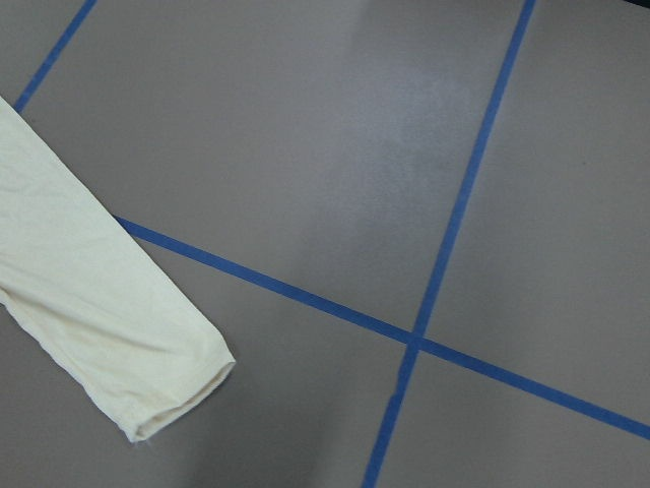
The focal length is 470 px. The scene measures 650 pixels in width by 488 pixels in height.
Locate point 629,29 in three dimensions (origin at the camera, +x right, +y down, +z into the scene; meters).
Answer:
(0.300, -0.210, 0.462)

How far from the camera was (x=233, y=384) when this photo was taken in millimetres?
363

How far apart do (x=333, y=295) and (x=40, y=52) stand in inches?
14.12

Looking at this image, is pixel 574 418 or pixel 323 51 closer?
pixel 574 418

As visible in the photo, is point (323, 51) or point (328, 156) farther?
point (323, 51)

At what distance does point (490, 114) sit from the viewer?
432 millimetres

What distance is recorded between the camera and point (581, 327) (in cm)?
37.9

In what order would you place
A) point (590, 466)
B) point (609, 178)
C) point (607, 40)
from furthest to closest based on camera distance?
point (607, 40)
point (609, 178)
point (590, 466)

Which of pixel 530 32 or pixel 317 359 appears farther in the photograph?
pixel 530 32

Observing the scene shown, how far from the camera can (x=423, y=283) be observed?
38.6 cm

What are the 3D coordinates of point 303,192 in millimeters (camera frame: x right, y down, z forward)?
(-20, -43, 406)

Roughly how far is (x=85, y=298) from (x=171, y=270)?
6.9 centimetres

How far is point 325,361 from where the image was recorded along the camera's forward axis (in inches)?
14.47

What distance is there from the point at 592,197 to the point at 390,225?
7.10 inches

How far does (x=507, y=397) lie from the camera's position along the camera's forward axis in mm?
363

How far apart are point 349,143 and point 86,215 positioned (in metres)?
0.233

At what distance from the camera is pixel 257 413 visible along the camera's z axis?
0.357 meters

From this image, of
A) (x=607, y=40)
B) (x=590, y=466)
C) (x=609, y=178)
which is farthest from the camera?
(x=607, y=40)

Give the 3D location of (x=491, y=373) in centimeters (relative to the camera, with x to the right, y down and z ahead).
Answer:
(12.9, 10.2, 36.7)

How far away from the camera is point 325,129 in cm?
42.4

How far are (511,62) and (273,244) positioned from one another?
11.26 inches

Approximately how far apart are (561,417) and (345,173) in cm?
25.9

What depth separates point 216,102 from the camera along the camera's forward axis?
42.9 centimetres
